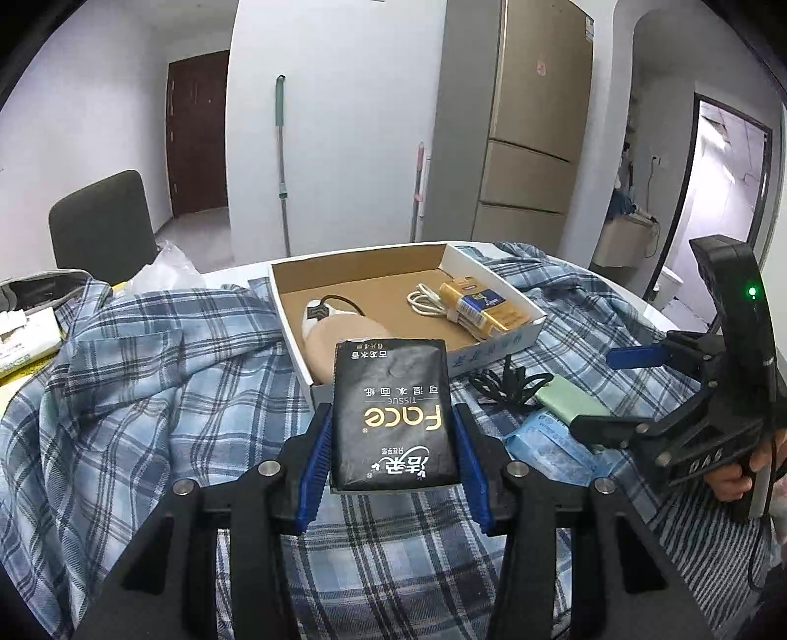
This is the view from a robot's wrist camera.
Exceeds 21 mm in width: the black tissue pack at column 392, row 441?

Yep.

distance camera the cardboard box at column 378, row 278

Approximately 37.3 cm.

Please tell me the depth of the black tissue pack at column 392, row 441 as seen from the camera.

I'd estimate 10.3 cm.

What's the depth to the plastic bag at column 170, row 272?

That's 27.0 cm.

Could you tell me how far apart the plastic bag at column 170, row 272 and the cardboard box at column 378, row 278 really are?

My estimate is 25.5 cm.

